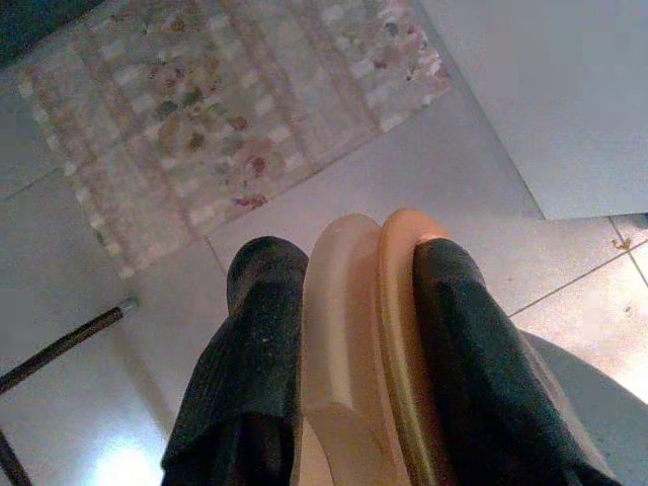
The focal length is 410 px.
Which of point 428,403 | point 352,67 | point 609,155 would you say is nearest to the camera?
point 428,403

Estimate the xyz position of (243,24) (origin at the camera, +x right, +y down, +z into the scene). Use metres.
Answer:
(-0.136, -0.354, 0.663)

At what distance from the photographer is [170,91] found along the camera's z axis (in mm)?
670

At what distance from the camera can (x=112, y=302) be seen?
67.8 centimetres

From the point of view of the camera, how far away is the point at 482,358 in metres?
0.058

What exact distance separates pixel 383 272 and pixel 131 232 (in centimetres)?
68.6

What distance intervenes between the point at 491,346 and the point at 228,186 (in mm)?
645

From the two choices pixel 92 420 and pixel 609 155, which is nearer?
pixel 609 155

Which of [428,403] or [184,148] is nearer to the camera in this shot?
[428,403]

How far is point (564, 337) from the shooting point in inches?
25.74

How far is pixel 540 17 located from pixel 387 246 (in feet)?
1.499

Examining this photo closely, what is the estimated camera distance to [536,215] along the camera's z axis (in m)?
0.649

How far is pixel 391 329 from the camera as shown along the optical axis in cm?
6.9

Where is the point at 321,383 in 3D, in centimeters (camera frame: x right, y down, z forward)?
(-0.1, 2.3, 6.6)

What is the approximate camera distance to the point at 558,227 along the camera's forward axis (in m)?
0.649

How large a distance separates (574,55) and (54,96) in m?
0.753

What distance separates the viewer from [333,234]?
0.318 feet

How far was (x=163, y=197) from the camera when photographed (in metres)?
0.674

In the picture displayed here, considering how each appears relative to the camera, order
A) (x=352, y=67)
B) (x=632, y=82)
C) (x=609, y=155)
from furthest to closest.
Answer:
(x=352, y=67), (x=609, y=155), (x=632, y=82)

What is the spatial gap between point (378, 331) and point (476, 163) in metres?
0.636

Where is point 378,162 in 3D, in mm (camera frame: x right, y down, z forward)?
(81, -128, 657)

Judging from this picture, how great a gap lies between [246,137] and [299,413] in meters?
0.647

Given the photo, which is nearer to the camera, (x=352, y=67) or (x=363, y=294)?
(x=363, y=294)
